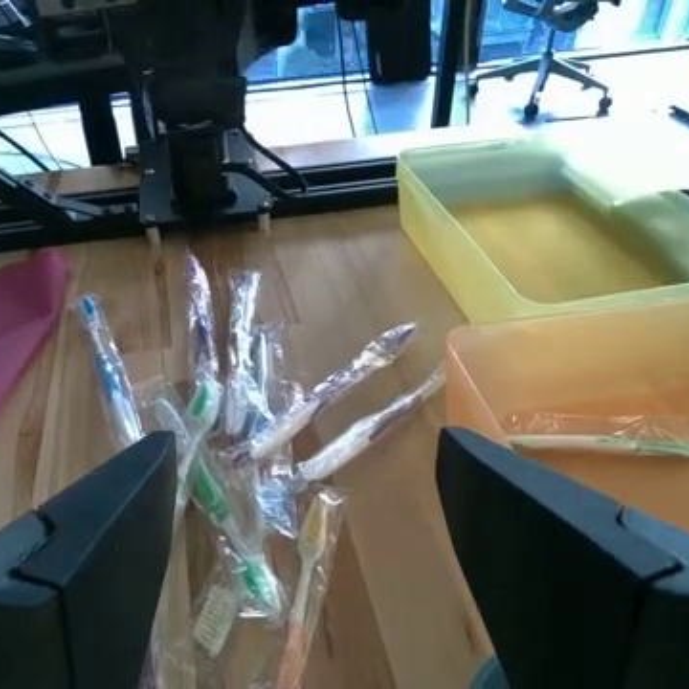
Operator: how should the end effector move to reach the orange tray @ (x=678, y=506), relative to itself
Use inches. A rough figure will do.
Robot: 8 in right, 6 in down and 7 in forward, gripper frame.
